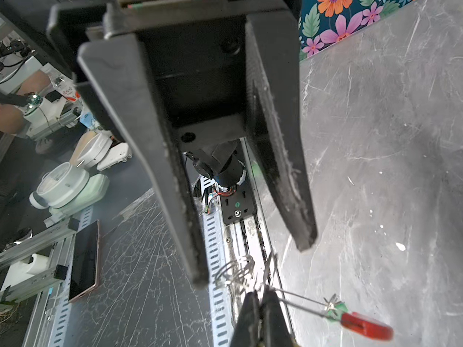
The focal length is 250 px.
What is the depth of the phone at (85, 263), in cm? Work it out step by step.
Physical span: about 16.0 cm
Edge pixels: (82, 296), (89, 224)
Span in pixels = sqrt((89 - 82)^2 + (296 - 224)^2) = 72 px
Distance from the camera = focal length * physical span / span in pixels = 250 * 16.0 / 72 = 55.6 cm
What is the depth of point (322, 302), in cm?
36.4
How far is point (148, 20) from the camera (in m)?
0.09
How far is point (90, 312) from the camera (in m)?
0.51
